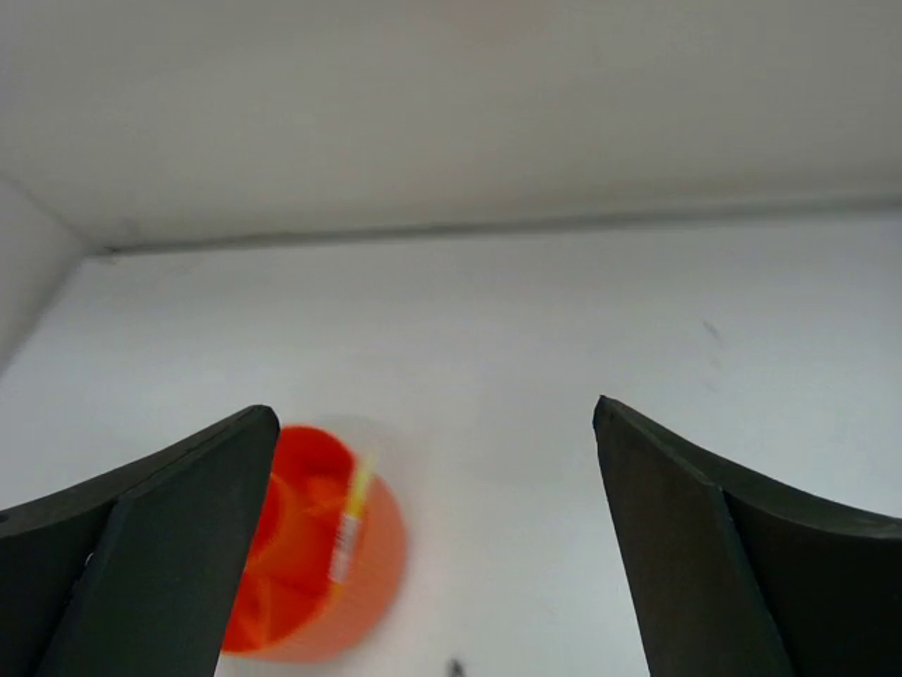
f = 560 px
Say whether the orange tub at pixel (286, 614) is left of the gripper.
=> Yes.
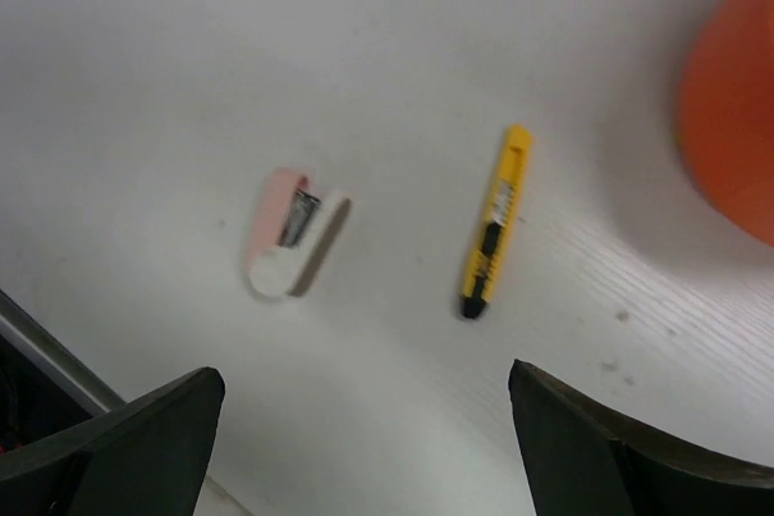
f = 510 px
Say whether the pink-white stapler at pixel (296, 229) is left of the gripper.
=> Yes.
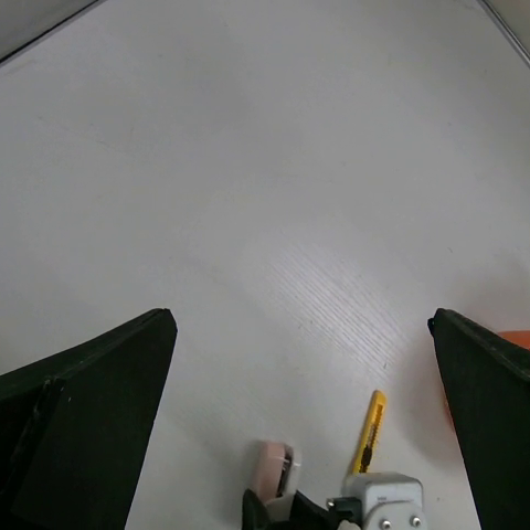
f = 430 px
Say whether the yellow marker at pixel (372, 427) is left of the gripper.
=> No.
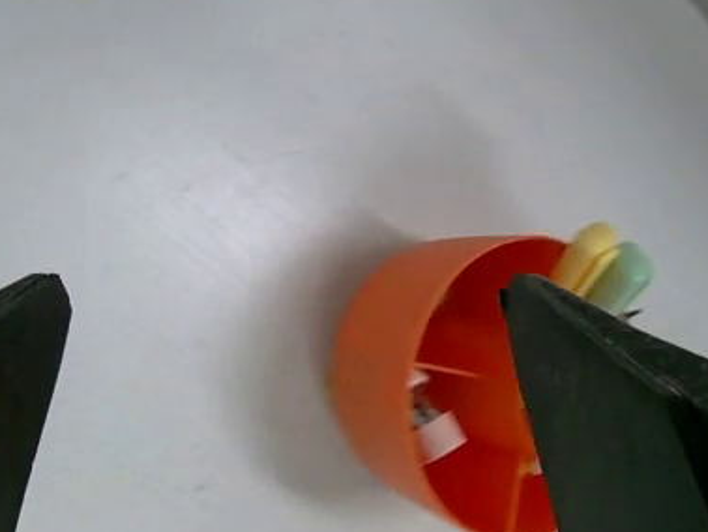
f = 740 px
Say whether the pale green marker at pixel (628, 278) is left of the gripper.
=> No.
